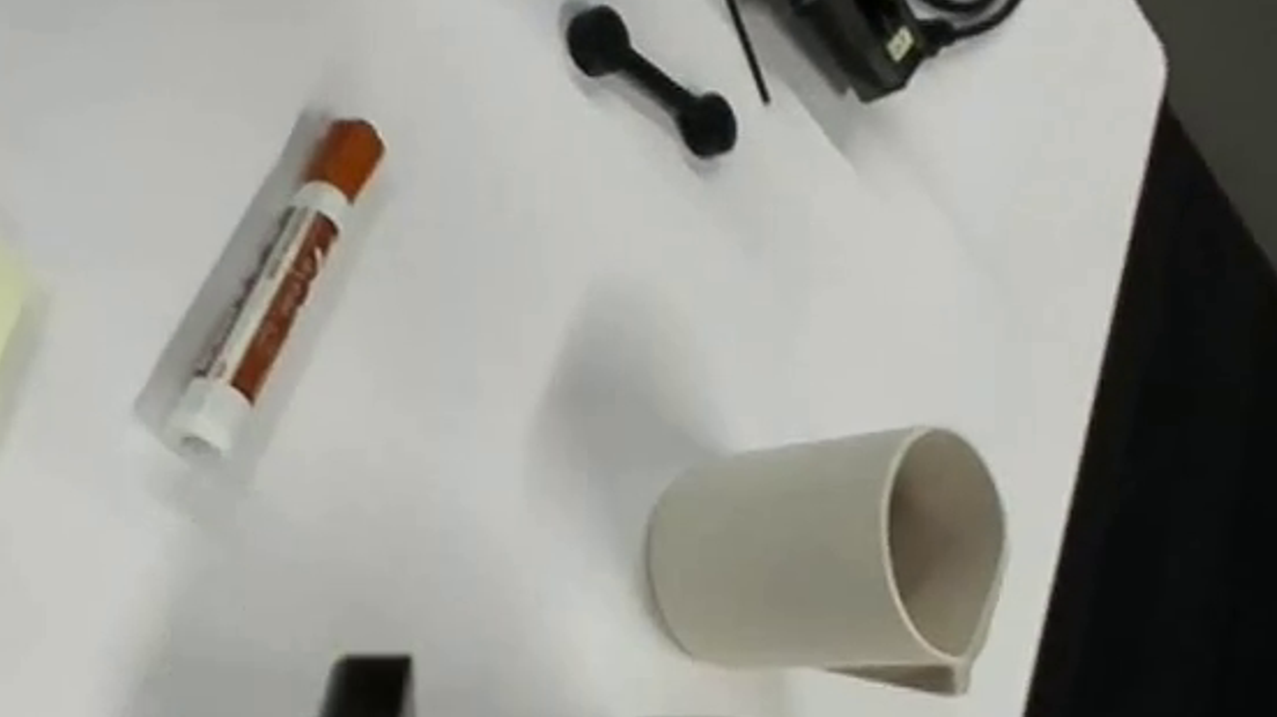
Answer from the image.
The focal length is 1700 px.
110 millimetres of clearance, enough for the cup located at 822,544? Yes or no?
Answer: Yes
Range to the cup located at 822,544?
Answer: ~54 centimetres
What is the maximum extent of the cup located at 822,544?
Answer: ~12 centimetres
